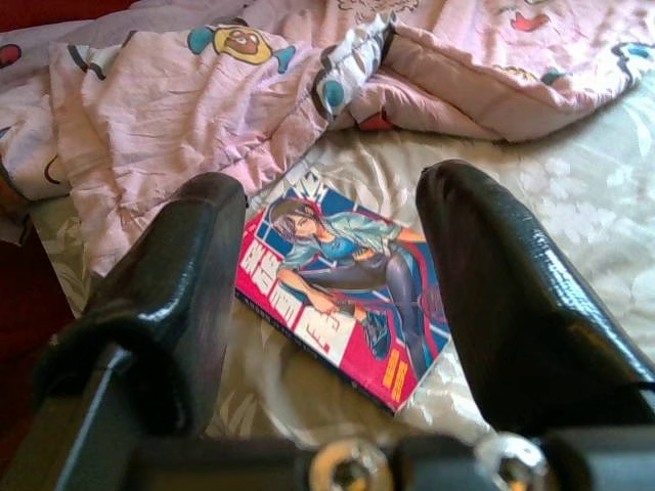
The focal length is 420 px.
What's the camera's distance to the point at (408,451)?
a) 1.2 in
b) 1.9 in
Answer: b) 1.9 in
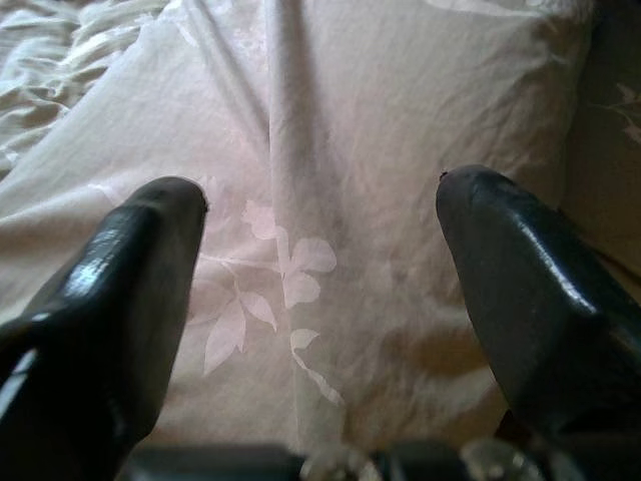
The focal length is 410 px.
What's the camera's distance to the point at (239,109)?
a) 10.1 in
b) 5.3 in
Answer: a) 10.1 in
